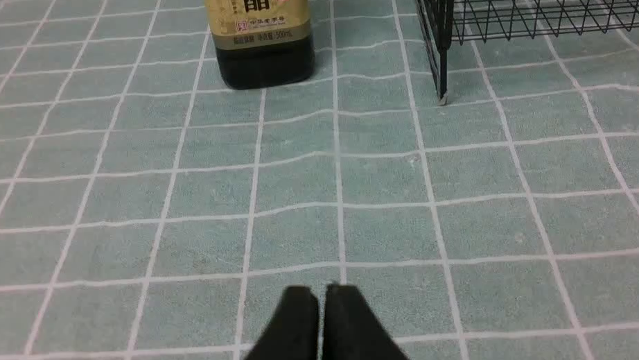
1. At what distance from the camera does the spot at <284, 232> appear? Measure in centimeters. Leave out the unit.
30.5
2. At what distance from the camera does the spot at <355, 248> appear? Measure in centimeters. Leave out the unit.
29.3
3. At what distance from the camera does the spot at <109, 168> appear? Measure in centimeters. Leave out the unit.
35.5
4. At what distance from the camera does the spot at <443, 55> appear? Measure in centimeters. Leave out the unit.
36.7
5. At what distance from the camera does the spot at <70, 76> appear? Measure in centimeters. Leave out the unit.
43.9
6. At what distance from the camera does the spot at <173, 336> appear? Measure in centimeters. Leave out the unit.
26.4
